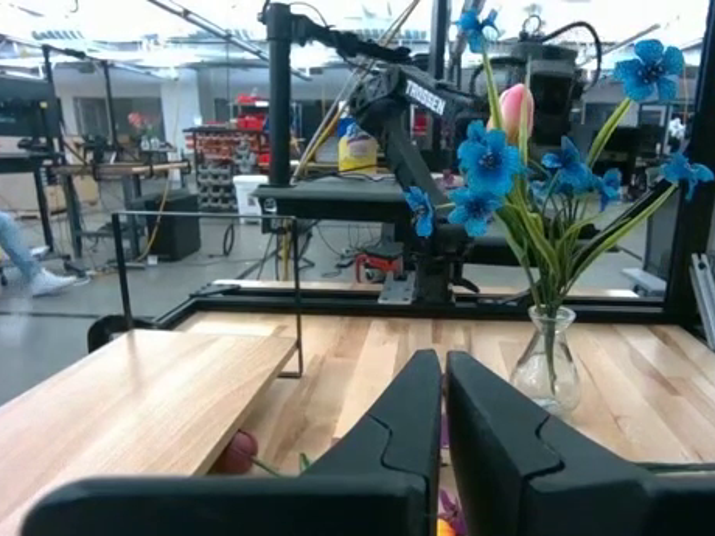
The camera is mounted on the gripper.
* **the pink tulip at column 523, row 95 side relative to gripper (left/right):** Right.
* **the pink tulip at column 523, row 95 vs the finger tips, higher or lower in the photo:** Higher.
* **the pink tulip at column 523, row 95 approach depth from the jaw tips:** 14.5in.
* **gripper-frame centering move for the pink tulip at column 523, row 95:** Right: 3.8in, up: 2.4in.
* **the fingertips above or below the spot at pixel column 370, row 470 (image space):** Above.
